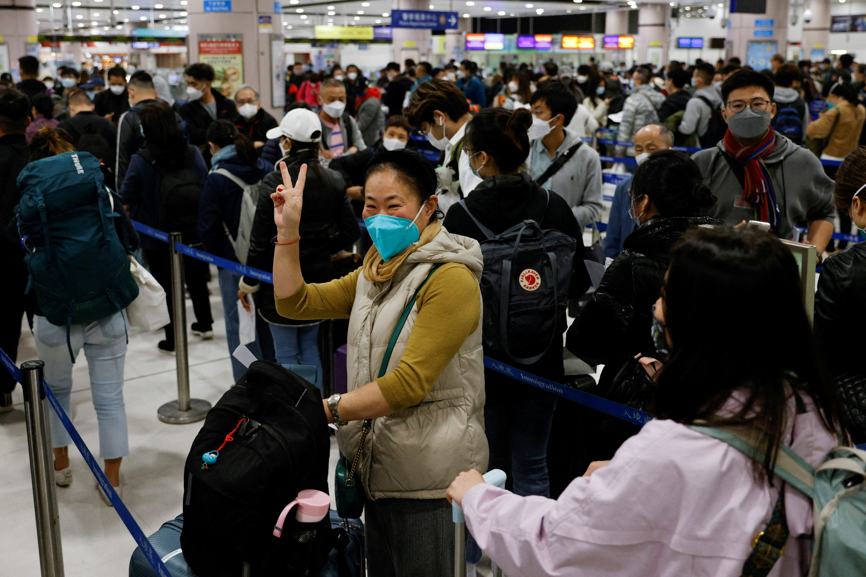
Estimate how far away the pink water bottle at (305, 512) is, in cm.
182.2
